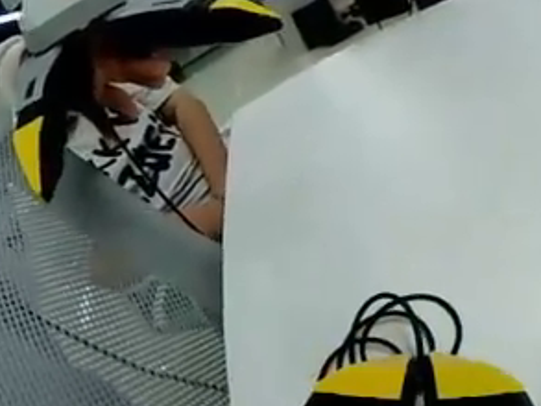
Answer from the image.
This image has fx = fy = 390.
Input: Estimate the camera's range to the surface at column 196, row 277.
Output: 10.6 inches.
Input: Need the camera-distance difference: the surface at column 471, row 2 minus the surface at column 96, row 244.
Output: 7.1 inches.
Input: what is distance of the surface at column 523, row 23 to the camera
Output: 11.6 inches.
Input: For my depth test, please say which of the surface at column 235, row 381 and the surface at column 427, row 111 is the farther object.
Output: The surface at column 427, row 111.
Input: does the surface at column 314, row 176 sit further than 20 inches away from the lens
Reply YES or NO.
Output: NO.
